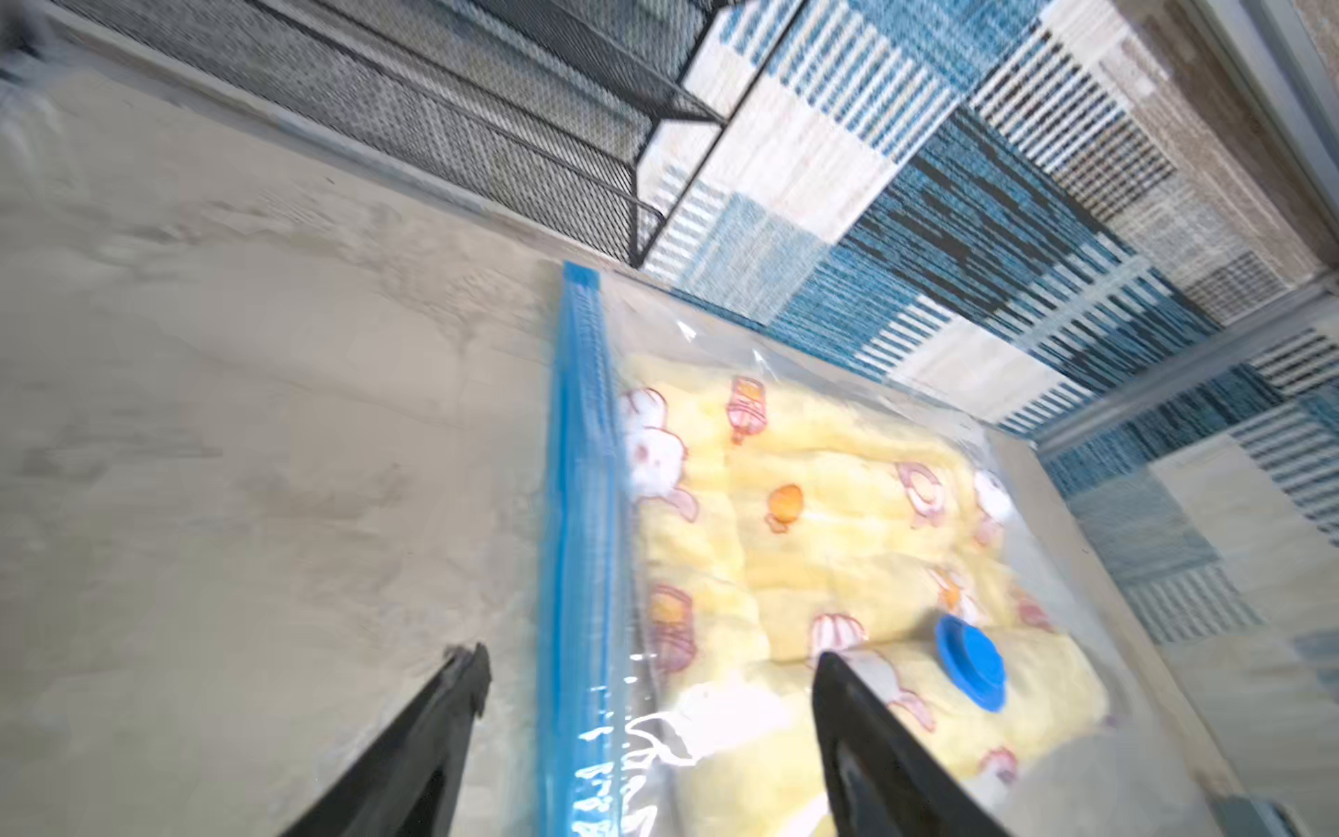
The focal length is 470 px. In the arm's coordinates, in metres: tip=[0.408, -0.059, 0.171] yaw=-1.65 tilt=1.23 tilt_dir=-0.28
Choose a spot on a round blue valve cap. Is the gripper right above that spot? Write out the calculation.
Round blue valve cap: at (973, 664)
Going straight down, the gripper lands at: (481, 756)
Gap right in the image ≈ 0.260 m
Gap up in the image ≈ 0.046 m
Image right, in the arm's axes = (cos(yaw), sin(yaw)) = (cos(-1.65), sin(-1.65)) = (-0.079, -0.997)
Image up, in the arm's axes = (-sin(yaw), cos(yaw)) = (0.997, -0.079)
Move = gap right × image right + gap up × image up = 0.260 × (-0.079, -0.997) + 0.046 × (0.997, -0.079) = (0.025, -0.263) m
New position = tip + move = (0.408, -0.059) + (0.025, -0.263) = (0.433, -0.322) m
Distance to move = √(0.025² + (-0.263)²) = 0.264 m
Lined up (within 0.02 m)? 0.264 ≥ 0.02, so no
